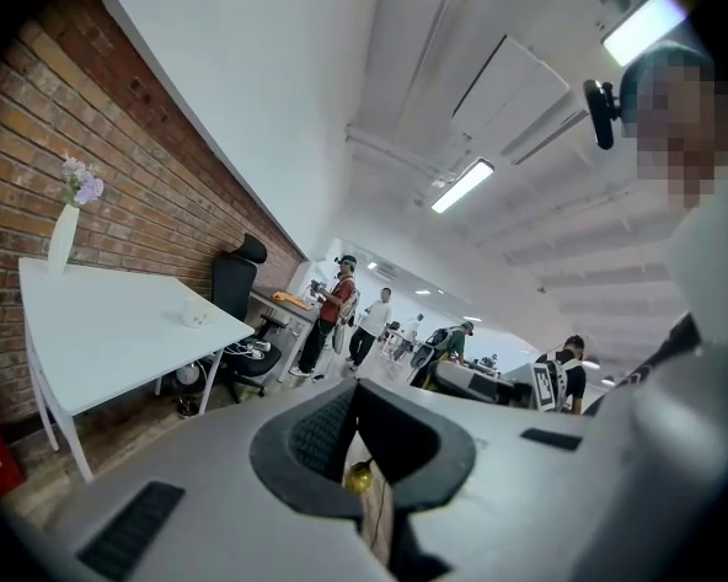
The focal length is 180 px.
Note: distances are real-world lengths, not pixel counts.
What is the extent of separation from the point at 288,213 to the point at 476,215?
10.623 feet

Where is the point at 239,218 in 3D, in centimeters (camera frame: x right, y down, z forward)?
(-94.7, -55.4, 119.2)

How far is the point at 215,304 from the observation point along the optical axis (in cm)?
106.9

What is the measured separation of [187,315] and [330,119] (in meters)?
1.90

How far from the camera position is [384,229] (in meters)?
3.81

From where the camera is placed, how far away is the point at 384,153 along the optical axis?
79.42 inches

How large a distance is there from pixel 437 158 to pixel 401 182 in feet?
2.87

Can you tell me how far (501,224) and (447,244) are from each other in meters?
1.24

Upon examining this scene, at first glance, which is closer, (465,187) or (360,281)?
(465,187)

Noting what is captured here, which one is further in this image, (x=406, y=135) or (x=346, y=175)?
(x=346, y=175)

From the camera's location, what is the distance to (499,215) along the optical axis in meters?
2.72

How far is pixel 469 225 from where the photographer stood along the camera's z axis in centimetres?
347.5

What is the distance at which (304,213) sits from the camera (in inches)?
81.88

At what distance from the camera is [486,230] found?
131.27 inches

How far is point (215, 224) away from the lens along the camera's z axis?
3.223ft

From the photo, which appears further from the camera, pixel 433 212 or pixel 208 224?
pixel 433 212

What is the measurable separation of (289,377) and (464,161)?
322.1 cm

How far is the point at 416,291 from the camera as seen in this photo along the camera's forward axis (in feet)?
15.86

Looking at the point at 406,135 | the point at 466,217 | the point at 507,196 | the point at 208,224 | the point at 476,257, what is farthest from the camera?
the point at 476,257

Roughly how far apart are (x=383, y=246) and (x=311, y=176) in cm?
234.7

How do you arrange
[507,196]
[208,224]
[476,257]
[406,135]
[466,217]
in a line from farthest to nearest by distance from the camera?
1. [476,257]
2. [466,217]
3. [507,196]
4. [406,135]
5. [208,224]

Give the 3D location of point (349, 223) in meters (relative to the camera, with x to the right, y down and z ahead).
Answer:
(-0.292, -1.425, 3.751)

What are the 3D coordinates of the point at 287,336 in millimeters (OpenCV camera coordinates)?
(-1436, 862, 3273)
